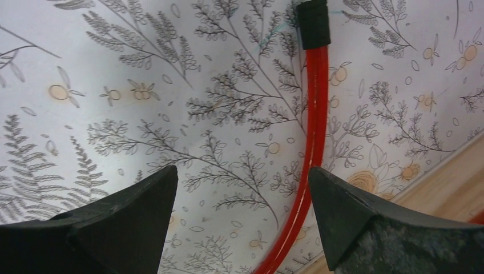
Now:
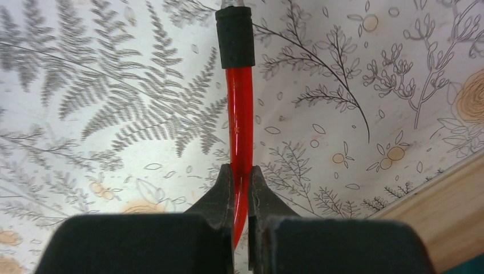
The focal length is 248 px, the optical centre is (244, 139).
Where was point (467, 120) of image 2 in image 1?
hidden
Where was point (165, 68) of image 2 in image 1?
[91, 188]
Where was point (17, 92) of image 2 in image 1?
out of view
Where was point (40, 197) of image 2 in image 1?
out of view
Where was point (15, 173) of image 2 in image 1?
out of view
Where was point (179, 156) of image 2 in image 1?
hidden
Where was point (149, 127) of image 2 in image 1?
hidden
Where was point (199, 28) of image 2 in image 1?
[125, 156]
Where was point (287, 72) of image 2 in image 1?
[208, 185]
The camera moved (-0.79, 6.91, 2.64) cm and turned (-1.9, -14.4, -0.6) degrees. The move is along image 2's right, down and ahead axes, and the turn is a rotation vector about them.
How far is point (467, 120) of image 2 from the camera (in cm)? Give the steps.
In image 1: hidden, so can't triangulate
Depth: about 16.9 cm
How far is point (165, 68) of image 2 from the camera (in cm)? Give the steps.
In image 1: (91, 188)
Lens distortion: small
Without the rotation = (91, 188) rotated by (1.9, 14.4, 0.6) degrees = (167, 174)
Shift in y = 174 - 68 = 106 px
Pixels from centre = 174 - 139 = 35 px
Depth = (focal length * move down - pixels from centre * move ahead) / shift = (248 * 6.91 - 35 * 2.64) / 106 = (1713.68 - 92.4) / 106 = 1621.28 / 106 = 15.3 cm
